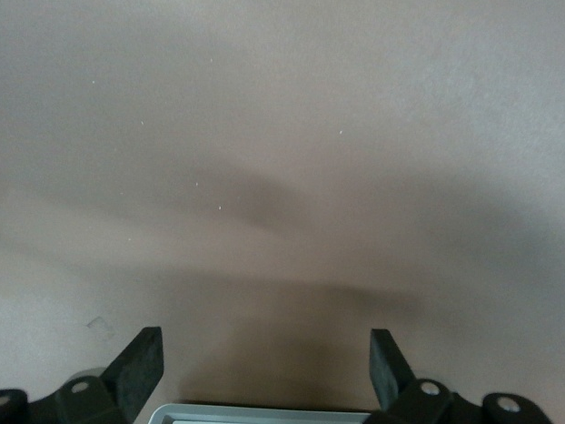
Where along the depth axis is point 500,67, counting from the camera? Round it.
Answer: Maybe 23cm.
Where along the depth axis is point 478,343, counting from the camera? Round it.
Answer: Maybe 31cm.
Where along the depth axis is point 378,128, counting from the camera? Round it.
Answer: Maybe 25cm.
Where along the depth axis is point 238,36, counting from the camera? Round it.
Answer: Maybe 24cm.
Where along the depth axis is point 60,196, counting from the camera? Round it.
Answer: Maybe 29cm.
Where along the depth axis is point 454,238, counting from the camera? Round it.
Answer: Maybe 28cm.
